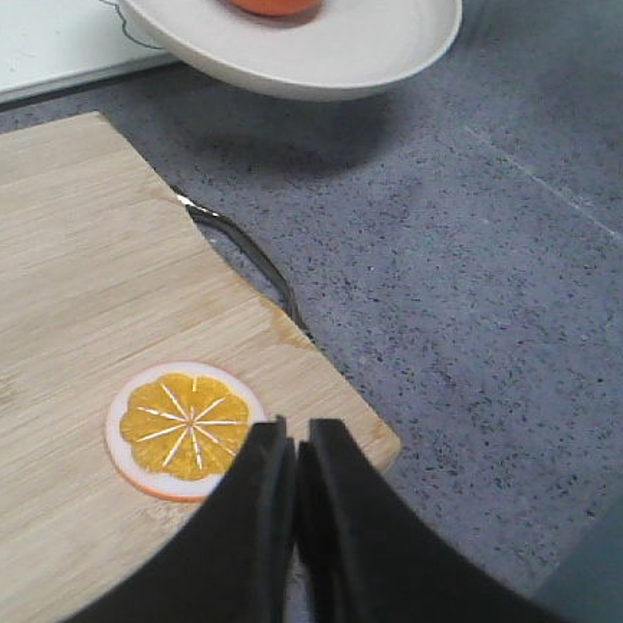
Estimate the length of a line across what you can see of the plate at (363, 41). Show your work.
True size ≈ 15.4 cm
Edges: (163, 45), (449, 45)
Size in pixels = 449 − 163 = 286 px
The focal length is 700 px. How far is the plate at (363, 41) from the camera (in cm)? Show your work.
Depth = focal length × true size ÷ size in pixels = 700 × 15.4 ÷ 286 = 37.7 cm
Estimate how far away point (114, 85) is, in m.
0.421
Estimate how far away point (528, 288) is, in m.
0.370
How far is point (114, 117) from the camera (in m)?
0.402
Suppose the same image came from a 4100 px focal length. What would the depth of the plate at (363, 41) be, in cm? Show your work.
Depth = focal length × true size ÷ size in pixels = 4100 × 15.4 ÷ 286 = 220.8 cm
